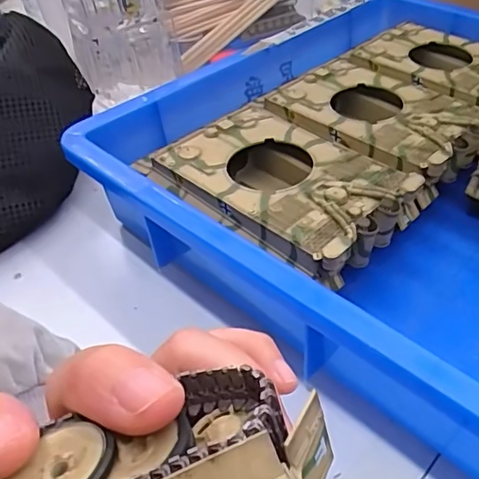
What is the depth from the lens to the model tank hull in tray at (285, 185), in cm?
34.6
